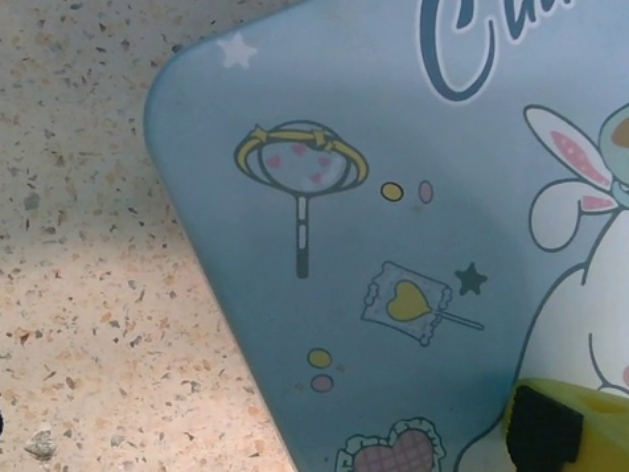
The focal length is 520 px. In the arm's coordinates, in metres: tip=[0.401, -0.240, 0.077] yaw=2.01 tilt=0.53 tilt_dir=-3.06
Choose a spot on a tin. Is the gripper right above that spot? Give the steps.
Tin: pixel (412, 163)
Where the gripper would land: (205, 332)
Error right in the image ≈ 0.027 m
Error up in the image ≈ 0.043 m
Image right, in the arm's axes = (cos(yaw), sin(yaw)) = (cos(2.01), sin(2.01)) = (-0.425, 0.905)
Image up, in the arm's axes = (-sin(yaw), cos(yaw)) = (-0.905, -0.425)
Move = error right × image right + error up × image up = 0.027 × (-0.425, 0.905) + 0.043 × (-0.905, -0.425) = (-0.050, 0.006) m
New position = tip + move = (0.401, -0.240) + (-0.050, 0.006) = (0.351, -0.234) m
Length of the move = √((-0.050)² + 0.006²) = 0.050 m
Lined up (within 0.02 m)? 0.050 ≥ 0.02, so no
